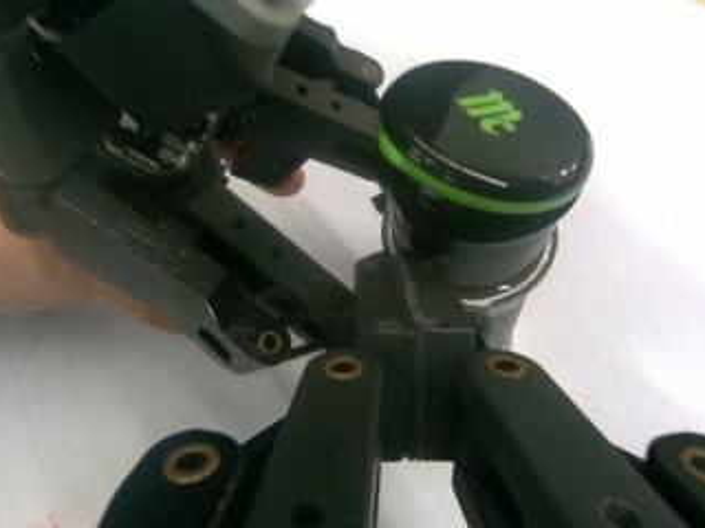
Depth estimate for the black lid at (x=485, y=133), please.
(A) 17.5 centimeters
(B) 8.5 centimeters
(B) 8.5 centimeters

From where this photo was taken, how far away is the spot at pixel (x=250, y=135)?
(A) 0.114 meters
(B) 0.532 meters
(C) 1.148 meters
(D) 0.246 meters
(A) 0.114 meters

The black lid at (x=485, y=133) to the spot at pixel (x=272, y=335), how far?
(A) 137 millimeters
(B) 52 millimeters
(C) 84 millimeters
(B) 52 millimeters

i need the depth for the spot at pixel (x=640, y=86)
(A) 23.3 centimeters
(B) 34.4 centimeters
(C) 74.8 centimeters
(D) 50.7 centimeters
(A) 23.3 centimeters

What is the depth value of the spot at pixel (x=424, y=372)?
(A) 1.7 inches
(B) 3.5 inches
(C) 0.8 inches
(B) 3.5 inches

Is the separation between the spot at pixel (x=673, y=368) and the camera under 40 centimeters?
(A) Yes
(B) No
(A) Yes

